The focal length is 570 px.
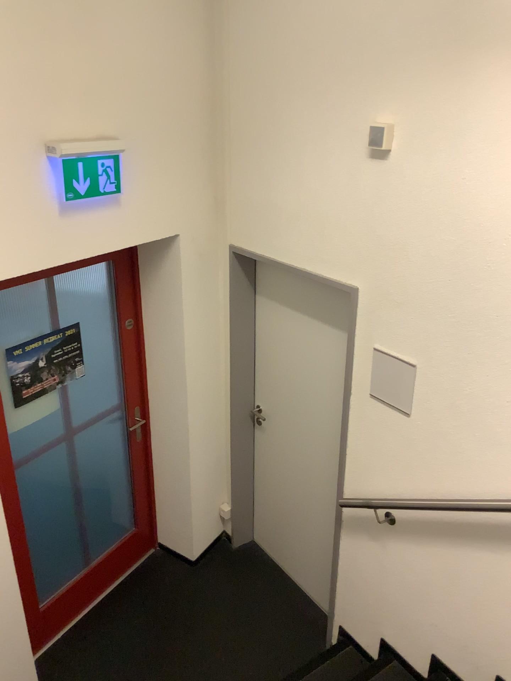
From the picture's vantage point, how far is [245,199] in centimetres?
281

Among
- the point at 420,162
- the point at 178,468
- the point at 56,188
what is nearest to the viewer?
the point at 420,162

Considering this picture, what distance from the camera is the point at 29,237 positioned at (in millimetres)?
2074

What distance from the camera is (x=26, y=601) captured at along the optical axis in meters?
2.56

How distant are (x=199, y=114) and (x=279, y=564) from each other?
2674 millimetres

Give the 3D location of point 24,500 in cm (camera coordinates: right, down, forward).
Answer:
(-116, 84, 285)

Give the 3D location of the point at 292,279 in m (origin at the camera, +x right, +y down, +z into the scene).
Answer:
(0.19, -0.27, 2.86)

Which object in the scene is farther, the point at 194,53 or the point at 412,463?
the point at 194,53

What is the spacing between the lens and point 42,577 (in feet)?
9.98

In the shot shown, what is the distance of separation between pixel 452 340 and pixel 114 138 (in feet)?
5.07

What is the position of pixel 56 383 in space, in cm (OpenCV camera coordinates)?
(-96, 24, 272)

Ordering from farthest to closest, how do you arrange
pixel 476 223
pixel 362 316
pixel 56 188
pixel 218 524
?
pixel 218 524, pixel 362 316, pixel 56 188, pixel 476 223

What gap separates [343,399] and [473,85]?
1.46m

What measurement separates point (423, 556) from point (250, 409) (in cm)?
144

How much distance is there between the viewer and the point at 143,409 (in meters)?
3.33

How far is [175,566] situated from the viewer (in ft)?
11.7

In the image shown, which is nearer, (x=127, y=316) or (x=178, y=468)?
(x=127, y=316)

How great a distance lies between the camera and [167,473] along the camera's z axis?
134 inches

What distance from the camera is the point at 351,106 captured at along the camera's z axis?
2.12 m

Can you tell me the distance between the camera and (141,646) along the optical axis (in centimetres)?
301

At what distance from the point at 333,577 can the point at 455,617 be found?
0.73 m

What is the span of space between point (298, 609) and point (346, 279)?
2.01m

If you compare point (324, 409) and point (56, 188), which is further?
point (324, 409)
